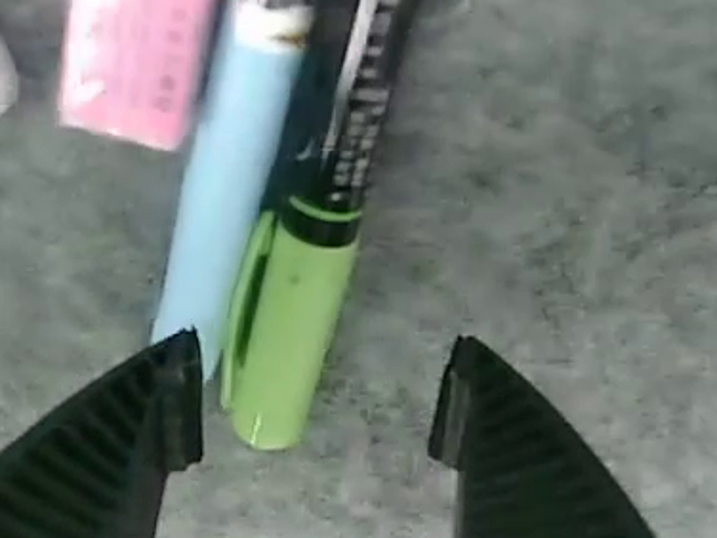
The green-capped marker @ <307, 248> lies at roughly 12.1 centimeters from the camera.
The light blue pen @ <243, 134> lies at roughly 11.3 centimeters from the camera.
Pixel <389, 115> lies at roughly 12.2 centimeters from the camera.
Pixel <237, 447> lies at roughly 15.6 centimeters from the camera.
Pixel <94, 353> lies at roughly 14.7 centimeters from the camera.
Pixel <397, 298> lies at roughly 13.8 centimeters from the camera.
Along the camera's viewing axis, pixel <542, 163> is 12.5 centimeters out.
